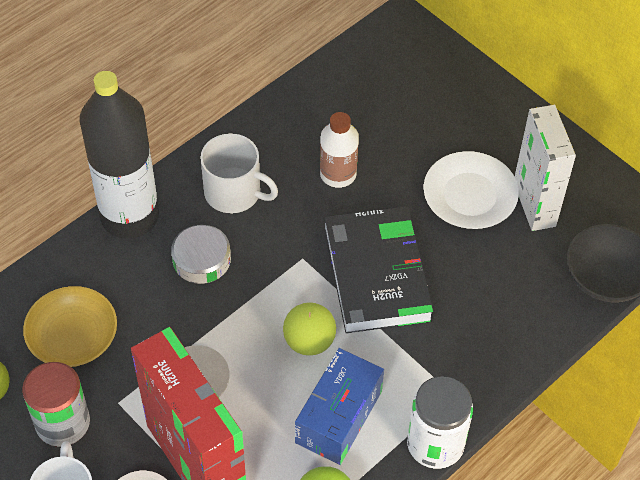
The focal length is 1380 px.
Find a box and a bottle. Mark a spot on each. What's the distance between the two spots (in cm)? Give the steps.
Box: pixel (339, 406), depth: about 181.8 cm
Bottle: pixel (119, 159), depth: about 188.1 cm
Difference across the image: about 44.4 cm
Depth difference = 188.1 - 181.8 = 6.3 cm
Straight-line distance = sqrt(difference across the image^2 + depth difference^2) = sqrt(44.4^2 + 6.3^2) = 44.8 cm
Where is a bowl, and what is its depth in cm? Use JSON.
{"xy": [606, 262], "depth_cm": 202.5}
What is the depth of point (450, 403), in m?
1.75
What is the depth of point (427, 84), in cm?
221.2
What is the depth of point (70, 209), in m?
3.12
